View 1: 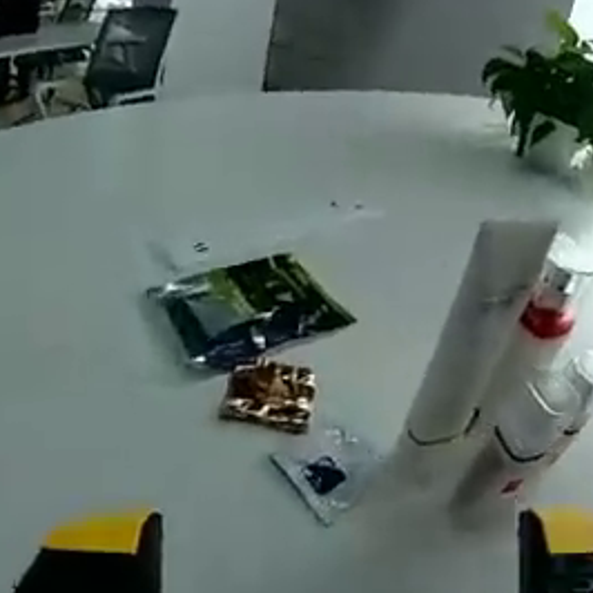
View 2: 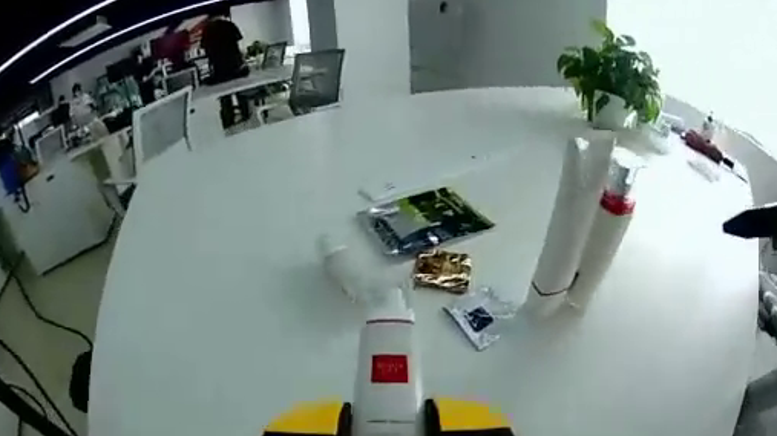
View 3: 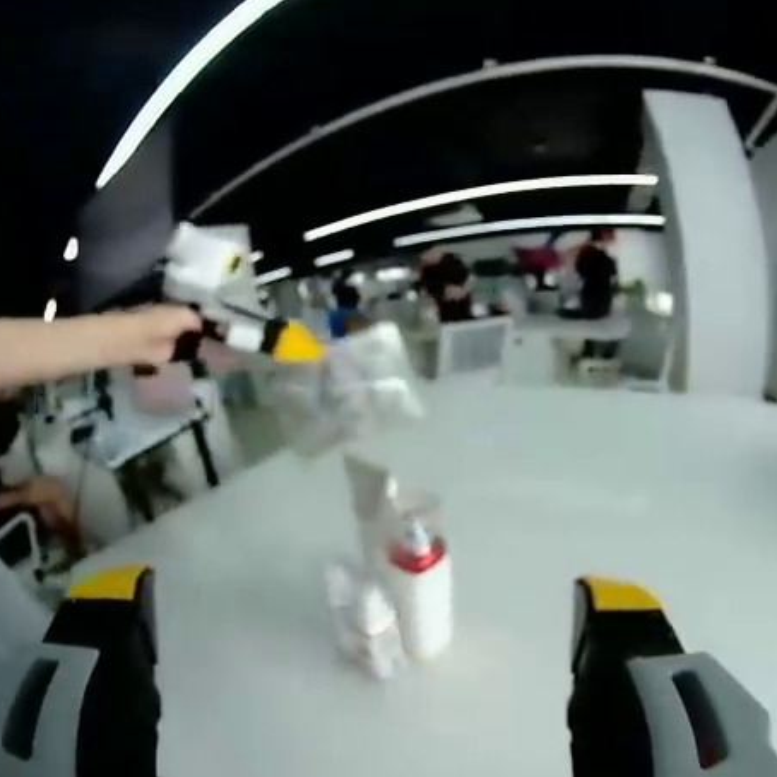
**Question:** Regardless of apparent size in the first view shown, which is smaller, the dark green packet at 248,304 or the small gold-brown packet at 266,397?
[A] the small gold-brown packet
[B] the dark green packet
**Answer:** A

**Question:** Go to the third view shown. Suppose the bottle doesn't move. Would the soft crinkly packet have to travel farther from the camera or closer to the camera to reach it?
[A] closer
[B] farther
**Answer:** A

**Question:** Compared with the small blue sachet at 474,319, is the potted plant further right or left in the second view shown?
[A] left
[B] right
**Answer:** B

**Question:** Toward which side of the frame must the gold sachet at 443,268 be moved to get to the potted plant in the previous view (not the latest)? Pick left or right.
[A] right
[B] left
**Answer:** A

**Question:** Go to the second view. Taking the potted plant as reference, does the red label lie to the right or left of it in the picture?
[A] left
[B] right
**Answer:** A

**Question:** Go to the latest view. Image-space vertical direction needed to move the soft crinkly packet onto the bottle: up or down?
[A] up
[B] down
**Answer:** B

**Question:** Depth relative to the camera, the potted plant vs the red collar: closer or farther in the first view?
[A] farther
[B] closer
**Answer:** A

